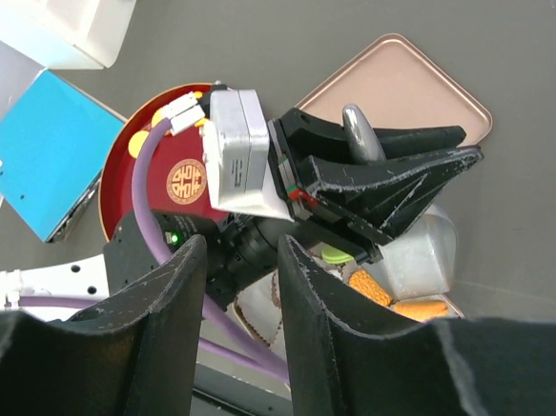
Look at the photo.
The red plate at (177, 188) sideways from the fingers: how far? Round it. 11cm left
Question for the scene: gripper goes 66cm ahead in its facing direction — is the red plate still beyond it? No
